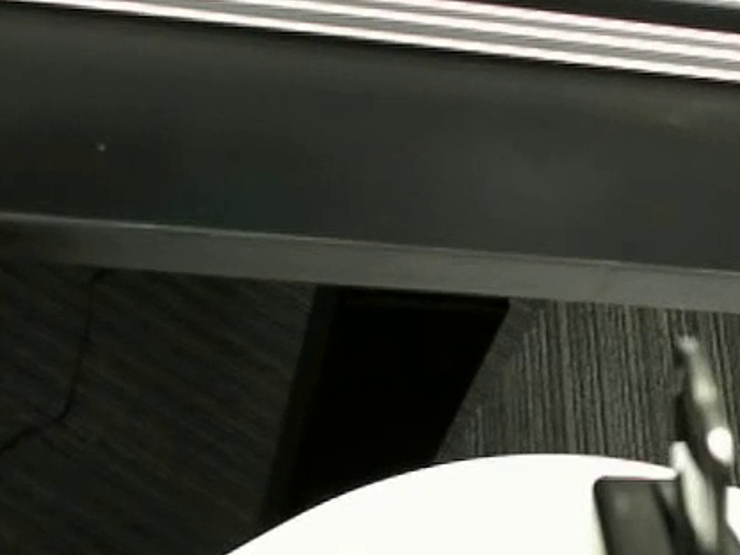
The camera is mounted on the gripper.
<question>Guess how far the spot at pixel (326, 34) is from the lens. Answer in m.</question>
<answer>0.298 metres.</answer>
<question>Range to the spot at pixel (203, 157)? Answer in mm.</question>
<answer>279 millimetres.</answer>
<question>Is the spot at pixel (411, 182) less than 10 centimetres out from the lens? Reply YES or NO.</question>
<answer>NO.</answer>
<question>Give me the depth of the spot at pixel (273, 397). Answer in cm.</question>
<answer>120.5 centimetres.</answer>
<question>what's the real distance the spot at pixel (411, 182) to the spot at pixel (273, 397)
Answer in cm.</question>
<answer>93.5 centimetres.</answer>
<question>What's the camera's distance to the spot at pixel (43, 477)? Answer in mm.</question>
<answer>1136 millimetres.</answer>
